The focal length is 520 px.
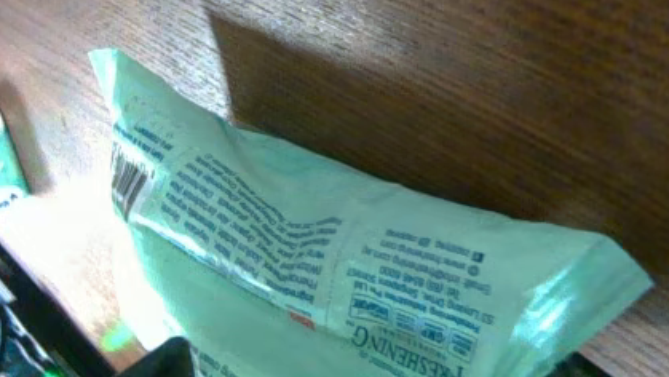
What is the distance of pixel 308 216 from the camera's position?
0.11 meters

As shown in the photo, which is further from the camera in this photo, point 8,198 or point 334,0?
point 8,198

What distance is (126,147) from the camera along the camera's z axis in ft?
0.42

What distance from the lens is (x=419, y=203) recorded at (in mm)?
100

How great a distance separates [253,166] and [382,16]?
0.05 metres

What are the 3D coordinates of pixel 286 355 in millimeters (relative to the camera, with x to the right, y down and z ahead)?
(-9, 33, 104)

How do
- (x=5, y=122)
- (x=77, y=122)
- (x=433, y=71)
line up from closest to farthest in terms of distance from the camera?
(x=433, y=71) → (x=77, y=122) → (x=5, y=122)

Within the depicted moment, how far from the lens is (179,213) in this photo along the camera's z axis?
118mm

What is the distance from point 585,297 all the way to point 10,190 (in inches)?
13.63

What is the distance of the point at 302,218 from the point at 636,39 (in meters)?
0.07

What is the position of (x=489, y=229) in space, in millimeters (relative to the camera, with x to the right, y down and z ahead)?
(27, 7, 89)

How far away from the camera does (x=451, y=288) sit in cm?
8.6

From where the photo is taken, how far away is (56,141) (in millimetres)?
260

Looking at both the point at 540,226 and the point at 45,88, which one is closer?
the point at 540,226

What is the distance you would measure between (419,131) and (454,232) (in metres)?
0.02

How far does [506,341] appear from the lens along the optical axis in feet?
0.27

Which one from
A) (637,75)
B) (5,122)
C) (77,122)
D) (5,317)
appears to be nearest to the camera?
(637,75)

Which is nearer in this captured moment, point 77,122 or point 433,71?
point 433,71

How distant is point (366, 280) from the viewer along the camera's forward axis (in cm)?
9.4

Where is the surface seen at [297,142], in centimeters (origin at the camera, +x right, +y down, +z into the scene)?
(-0.9, -1.1, 13.0)

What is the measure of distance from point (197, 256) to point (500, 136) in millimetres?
69

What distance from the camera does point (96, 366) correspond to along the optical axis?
1.544 ft

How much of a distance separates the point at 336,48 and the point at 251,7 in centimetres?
2.6
